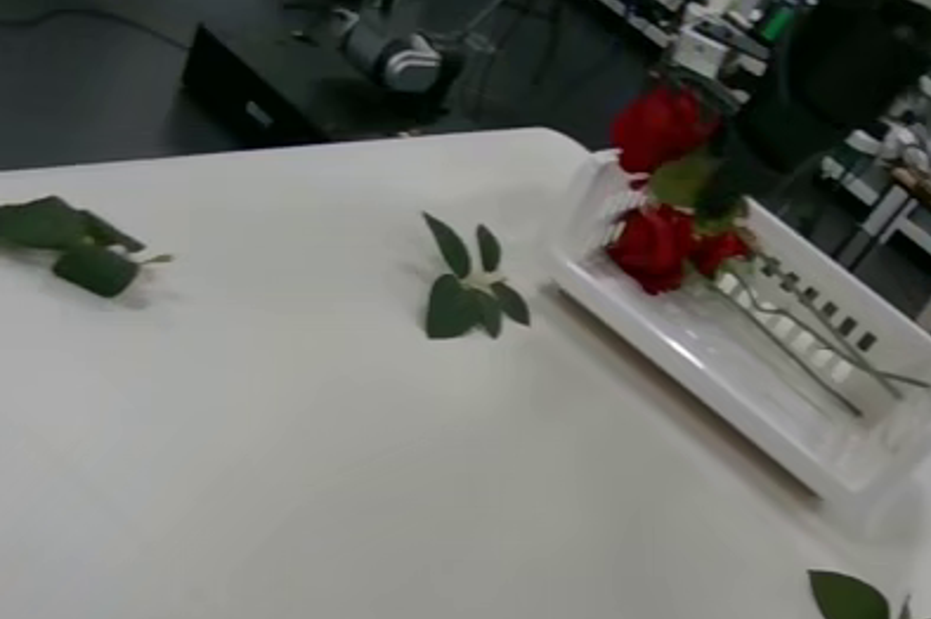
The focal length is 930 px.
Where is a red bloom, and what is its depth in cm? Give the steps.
Position in the image: (667, 124)
Opposite edges: (622, 153), (699, 102)
Size in the image = sqrt((699 - 622)^2 + (153 - 102)^2) = 92 px
Physical size ≈ 6.7 cm
Distance from the camera = focal length * physical size / size in the image = 930 * 6.7 / 92 = 67.7 cm
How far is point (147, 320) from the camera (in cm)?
52.1
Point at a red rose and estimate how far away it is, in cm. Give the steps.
Position in the image: (655, 249)
Opposite edges: (618, 237), (686, 258)
Size in the image = sqrt((686 - 618)^2 + (258 - 237)^2) = 71 px
Physical size ≈ 6.9 cm
Distance from the camera = focal length * physical size / size in the image = 930 * 6.9 / 71 = 90.4 cm
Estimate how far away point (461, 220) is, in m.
0.84
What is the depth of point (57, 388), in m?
0.45
